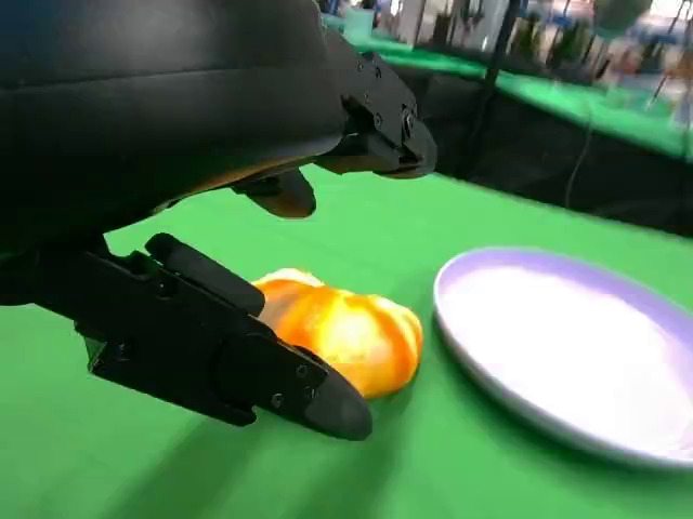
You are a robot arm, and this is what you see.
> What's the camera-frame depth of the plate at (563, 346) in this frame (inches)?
11.3 inches
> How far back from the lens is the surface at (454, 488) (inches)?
7.4 inches
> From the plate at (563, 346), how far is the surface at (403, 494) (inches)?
6.5 inches
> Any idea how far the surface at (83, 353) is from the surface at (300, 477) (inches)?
5.3 inches
